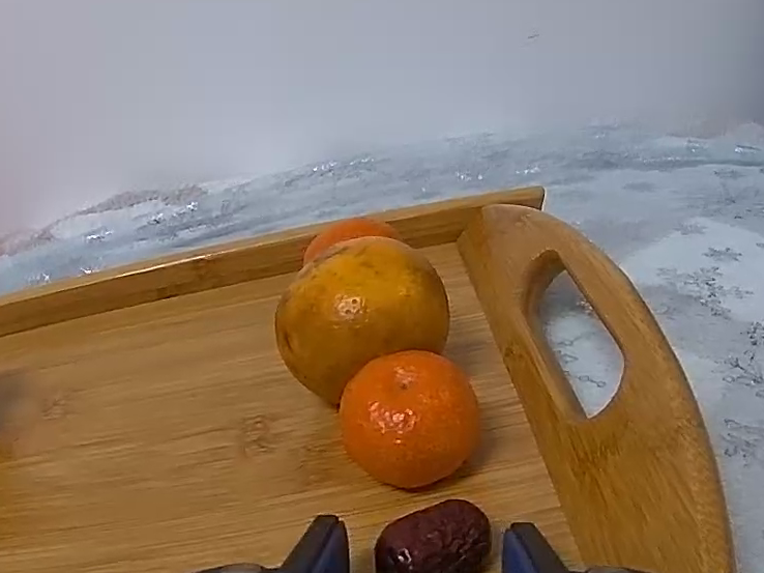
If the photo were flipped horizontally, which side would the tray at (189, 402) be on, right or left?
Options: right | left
right
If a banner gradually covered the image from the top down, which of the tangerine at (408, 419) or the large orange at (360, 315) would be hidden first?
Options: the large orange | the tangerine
the large orange
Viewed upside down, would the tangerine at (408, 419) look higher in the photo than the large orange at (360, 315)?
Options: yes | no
yes
